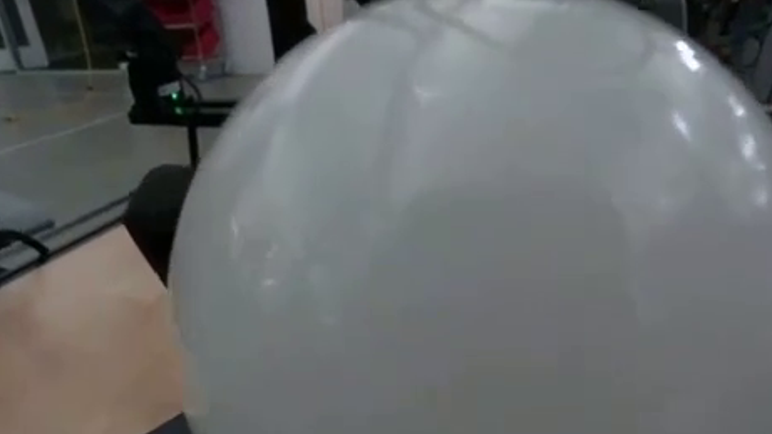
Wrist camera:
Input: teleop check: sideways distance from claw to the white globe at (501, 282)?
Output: right: 2 mm
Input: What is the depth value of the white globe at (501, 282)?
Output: about 53 mm
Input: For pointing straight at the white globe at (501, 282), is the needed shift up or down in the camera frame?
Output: up
